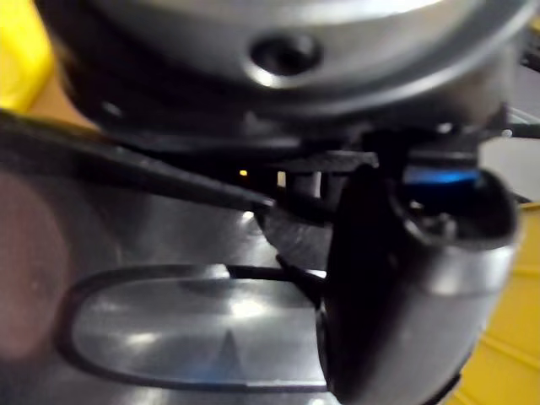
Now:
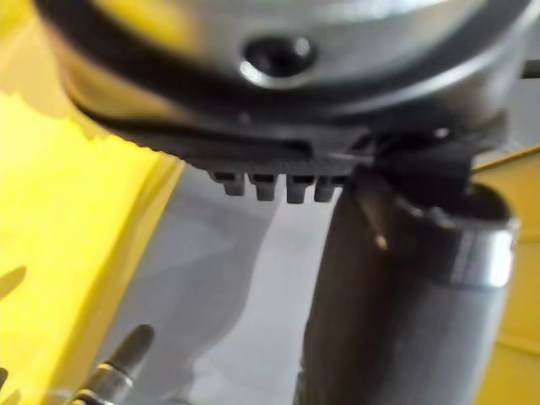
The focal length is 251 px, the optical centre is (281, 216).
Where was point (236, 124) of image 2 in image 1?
on the gripper
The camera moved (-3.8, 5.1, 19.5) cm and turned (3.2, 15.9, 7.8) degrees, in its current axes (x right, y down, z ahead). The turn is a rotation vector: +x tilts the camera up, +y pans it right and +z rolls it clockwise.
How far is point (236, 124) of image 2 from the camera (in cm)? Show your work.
Same point in image 1: it moves with the camera, so can't triangulate
Estimated depth: about 5.5 cm
